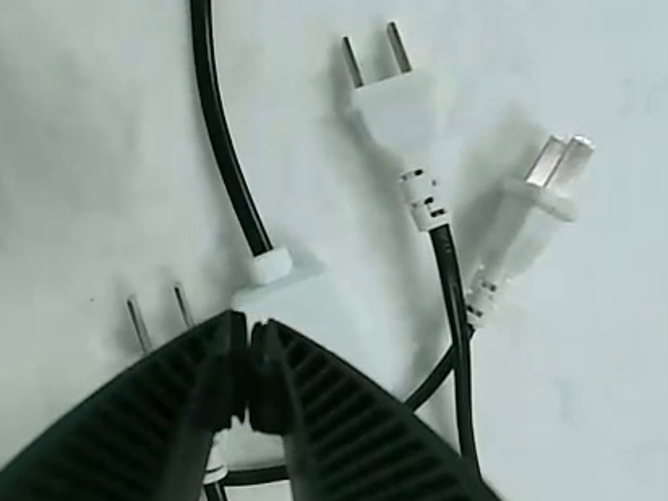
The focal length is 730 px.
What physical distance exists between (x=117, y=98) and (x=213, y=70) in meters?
0.026

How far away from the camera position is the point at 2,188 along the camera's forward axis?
7.34 inches

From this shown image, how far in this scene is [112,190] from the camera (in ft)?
0.624

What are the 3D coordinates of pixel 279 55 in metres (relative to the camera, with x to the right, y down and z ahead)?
(-0.014, -0.051, 0.192)

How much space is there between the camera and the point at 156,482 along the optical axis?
0.093 m

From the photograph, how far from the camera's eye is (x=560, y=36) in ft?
0.660

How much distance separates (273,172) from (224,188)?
1.4cm

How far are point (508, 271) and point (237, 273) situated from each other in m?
0.072

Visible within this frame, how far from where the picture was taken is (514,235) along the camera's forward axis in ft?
0.631

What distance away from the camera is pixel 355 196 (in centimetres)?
19.9

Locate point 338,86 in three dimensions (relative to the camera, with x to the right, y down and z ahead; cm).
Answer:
(0.1, -4.4, 19.5)

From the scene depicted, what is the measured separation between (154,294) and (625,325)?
13.2cm

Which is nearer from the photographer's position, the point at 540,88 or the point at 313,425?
the point at 313,425

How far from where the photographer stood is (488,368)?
8.26 inches

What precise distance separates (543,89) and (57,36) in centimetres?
13.0

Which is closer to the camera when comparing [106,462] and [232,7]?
[106,462]

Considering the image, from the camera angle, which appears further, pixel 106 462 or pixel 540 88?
pixel 540 88

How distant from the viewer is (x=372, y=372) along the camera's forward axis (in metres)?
0.205

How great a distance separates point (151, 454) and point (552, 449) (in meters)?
0.149

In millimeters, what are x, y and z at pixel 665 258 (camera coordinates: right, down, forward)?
(93, 2, 212)

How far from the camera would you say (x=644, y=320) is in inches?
8.41
